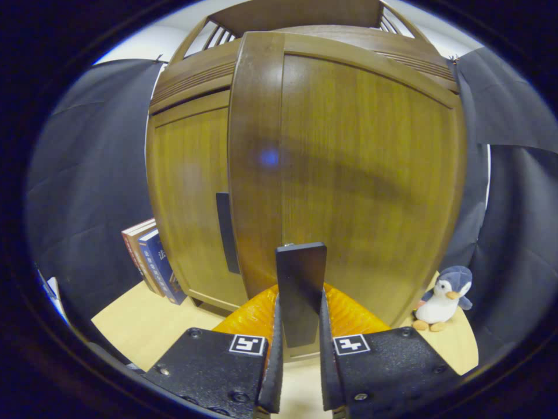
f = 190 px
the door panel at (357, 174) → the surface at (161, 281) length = 23.2 inches
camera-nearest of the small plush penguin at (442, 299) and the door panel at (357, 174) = the door panel
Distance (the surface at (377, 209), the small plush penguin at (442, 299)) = 14.7 inches
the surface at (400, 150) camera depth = 6.4 inches
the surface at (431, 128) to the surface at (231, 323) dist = 11.2 inches
